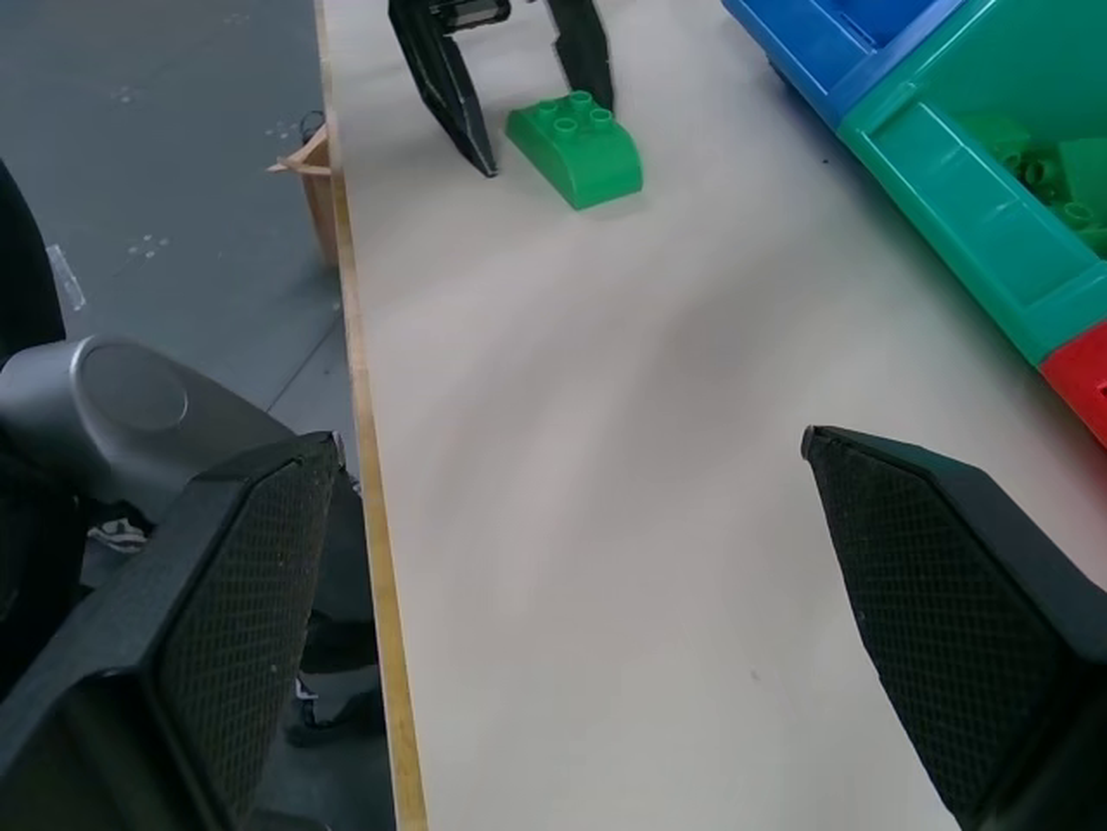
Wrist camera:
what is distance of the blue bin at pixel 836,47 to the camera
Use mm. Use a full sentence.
Relative to the camera, the blue bin at pixel 836,47 sits at a depth of 255 millimeters.
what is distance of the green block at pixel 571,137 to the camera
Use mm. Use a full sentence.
Relative to the camera, the green block at pixel 571,137 sits at a depth of 259 millimeters.
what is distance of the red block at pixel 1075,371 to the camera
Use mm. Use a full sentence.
Relative to the camera, the red block at pixel 1075,371 sits at a depth of 179 millimeters.
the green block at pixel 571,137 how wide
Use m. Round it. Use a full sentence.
Measured across, the green block at pixel 571,137 comes to 0.03 meters.
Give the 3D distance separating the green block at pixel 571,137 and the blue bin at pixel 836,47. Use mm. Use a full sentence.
The actual distance between the green block at pixel 571,137 and the blue bin at pixel 836,47 is close to 105 millimeters.
